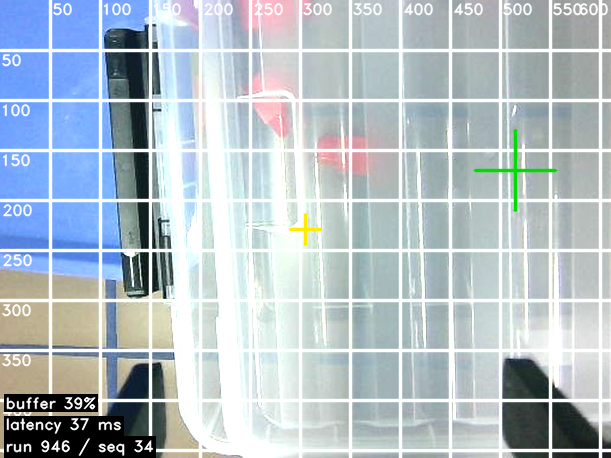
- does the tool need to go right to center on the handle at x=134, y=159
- No.
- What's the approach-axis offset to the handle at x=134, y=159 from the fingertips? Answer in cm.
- 19.9 cm.
